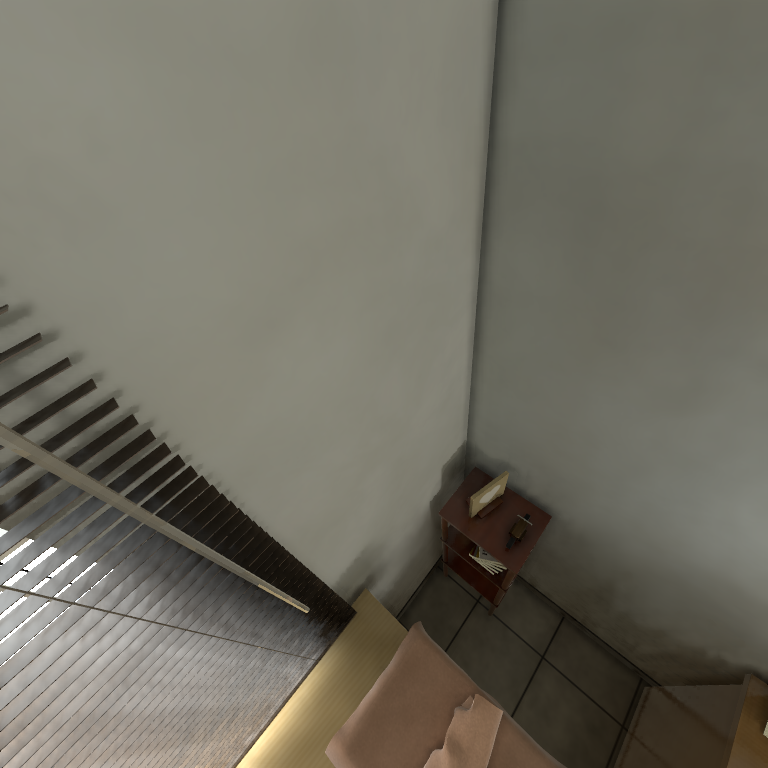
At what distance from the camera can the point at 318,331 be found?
50.5 cm

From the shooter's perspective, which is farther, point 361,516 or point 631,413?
point 361,516

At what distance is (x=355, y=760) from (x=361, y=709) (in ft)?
0.27

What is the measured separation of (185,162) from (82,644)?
0.50 metres

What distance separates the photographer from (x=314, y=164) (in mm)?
388

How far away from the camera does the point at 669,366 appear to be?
24.89 inches

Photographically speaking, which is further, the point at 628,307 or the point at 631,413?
the point at 631,413

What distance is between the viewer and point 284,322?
1.489ft

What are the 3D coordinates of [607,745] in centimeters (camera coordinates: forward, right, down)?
(148.2, 90.8, 146.9)

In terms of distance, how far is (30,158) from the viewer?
0.24m

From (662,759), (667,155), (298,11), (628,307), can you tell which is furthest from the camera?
(662,759)

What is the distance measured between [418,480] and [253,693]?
0.63 metres

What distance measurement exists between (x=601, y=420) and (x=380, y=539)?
0.69 m

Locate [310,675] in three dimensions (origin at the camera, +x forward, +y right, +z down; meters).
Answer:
(1.033, -0.208, 0.826)

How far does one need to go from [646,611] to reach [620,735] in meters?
0.74

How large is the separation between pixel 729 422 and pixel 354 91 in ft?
2.51

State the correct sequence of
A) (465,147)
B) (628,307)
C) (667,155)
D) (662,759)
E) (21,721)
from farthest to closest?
(662,759) → (628,307) → (465,147) → (667,155) → (21,721)

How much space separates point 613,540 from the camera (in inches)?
42.70

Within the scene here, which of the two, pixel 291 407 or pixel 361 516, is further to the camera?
pixel 361 516

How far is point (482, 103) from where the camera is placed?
0.54 metres

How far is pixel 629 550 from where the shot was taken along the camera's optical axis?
1.06 m

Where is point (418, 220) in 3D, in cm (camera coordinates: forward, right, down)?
(55.7, 5.3, -25.0)

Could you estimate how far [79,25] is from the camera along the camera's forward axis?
0.747 feet
